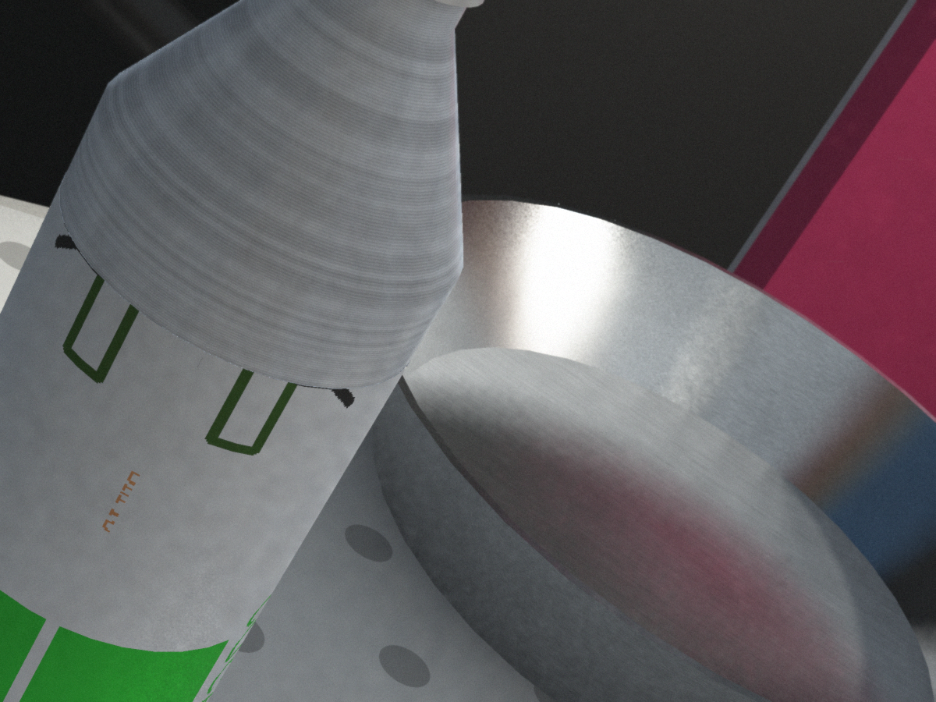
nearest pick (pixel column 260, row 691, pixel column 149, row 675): pixel column 149, row 675
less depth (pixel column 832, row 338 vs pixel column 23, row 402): pixel column 23, row 402
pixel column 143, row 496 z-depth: 33.3 centimeters
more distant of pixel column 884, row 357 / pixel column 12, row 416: pixel column 884, row 357
